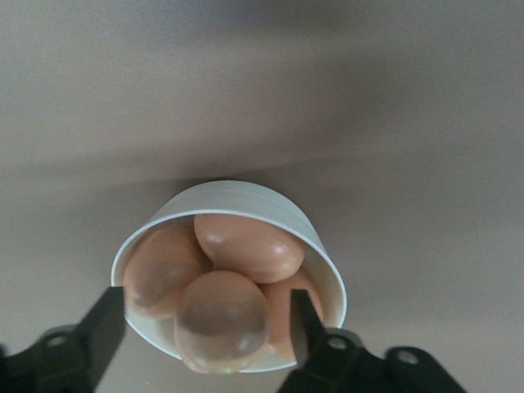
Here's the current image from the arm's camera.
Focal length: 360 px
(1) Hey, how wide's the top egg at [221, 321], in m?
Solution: approximately 0.041 m
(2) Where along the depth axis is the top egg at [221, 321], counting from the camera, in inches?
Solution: approximately 5.8 in
